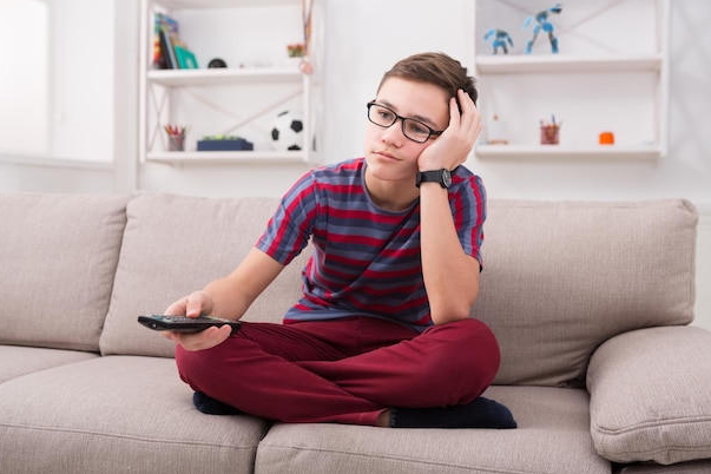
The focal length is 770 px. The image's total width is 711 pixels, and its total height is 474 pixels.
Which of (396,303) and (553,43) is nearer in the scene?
(396,303)

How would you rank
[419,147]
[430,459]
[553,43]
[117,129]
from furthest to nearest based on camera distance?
[117,129], [553,43], [419,147], [430,459]

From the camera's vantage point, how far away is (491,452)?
45.4 inches

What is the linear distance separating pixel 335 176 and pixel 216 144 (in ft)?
5.91

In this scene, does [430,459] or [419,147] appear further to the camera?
[419,147]

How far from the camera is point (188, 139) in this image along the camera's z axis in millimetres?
3426

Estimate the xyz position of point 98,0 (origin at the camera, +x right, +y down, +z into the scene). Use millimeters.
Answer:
(-1126, -1035, 3374)

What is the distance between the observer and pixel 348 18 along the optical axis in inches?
127

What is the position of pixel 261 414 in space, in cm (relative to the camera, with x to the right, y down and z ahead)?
(-16, 30, 128)

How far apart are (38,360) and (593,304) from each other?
1211 mm

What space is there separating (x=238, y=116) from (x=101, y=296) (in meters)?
1.63

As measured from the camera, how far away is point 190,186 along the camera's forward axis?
3454 mm

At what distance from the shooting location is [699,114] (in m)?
2.88

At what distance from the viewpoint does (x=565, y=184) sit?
304 centimetres

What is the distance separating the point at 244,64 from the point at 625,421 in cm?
259

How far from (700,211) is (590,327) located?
4.97 feet

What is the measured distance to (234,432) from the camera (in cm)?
125

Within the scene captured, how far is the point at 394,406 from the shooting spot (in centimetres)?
127

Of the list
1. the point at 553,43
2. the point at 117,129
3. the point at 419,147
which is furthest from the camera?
the point at 117,129

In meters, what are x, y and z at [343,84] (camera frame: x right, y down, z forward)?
(-0.05, -0.64, 3.25)

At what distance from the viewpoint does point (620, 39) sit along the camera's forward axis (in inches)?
117

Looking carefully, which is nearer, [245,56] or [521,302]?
[521,302]

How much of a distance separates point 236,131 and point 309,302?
6.38ft
